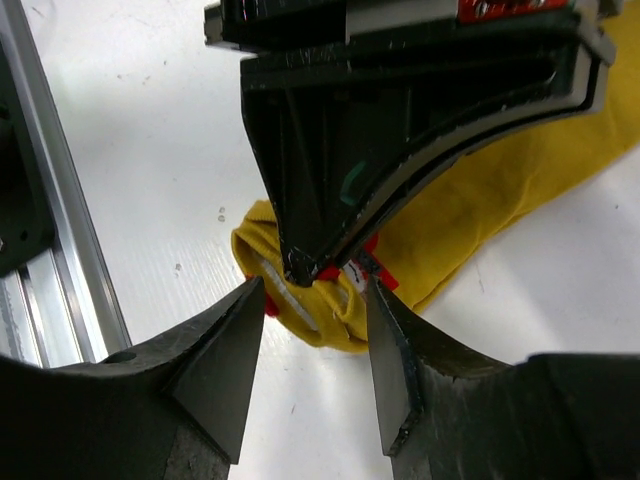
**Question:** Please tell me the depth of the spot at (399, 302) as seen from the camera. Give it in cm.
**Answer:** 11.5

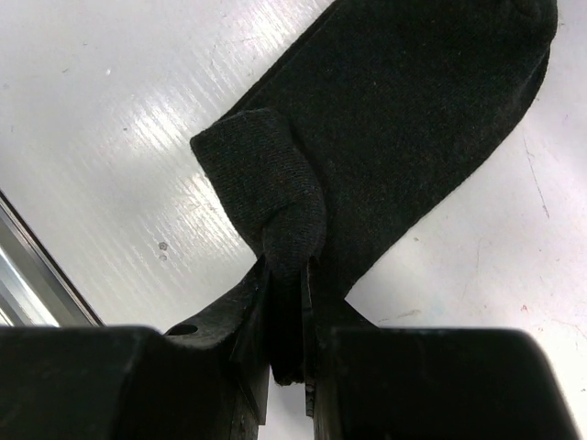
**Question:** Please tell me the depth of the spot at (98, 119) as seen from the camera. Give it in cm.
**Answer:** 16.1

